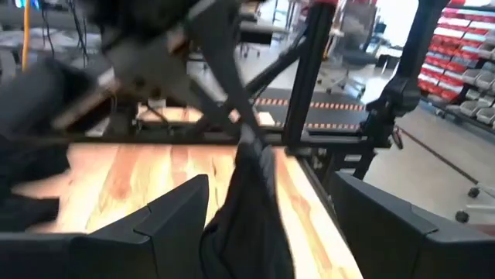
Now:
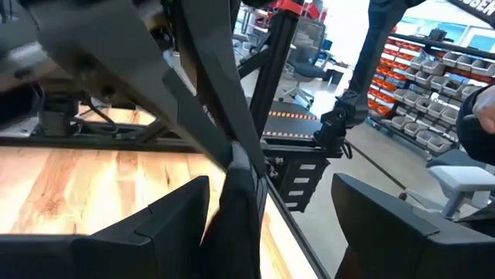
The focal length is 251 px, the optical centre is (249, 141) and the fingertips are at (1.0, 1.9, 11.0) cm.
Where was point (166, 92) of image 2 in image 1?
[194, 98]
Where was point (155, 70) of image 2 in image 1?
[183, 81]
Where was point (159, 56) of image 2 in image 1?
[183, 73]
